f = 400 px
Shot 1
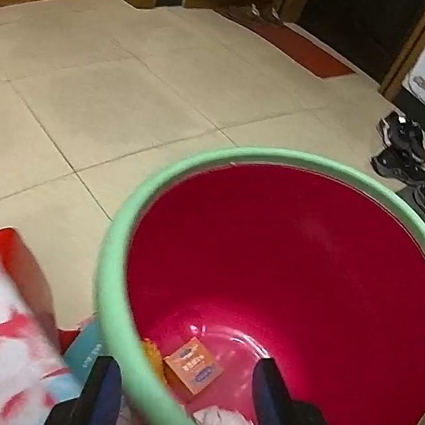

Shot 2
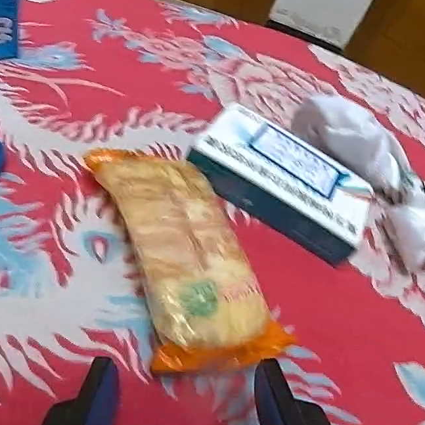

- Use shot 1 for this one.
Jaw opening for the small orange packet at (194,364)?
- About 4.4 centimetres, judging by the image.
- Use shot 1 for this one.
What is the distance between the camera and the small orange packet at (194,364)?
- 40.4 centimetres from the camera.
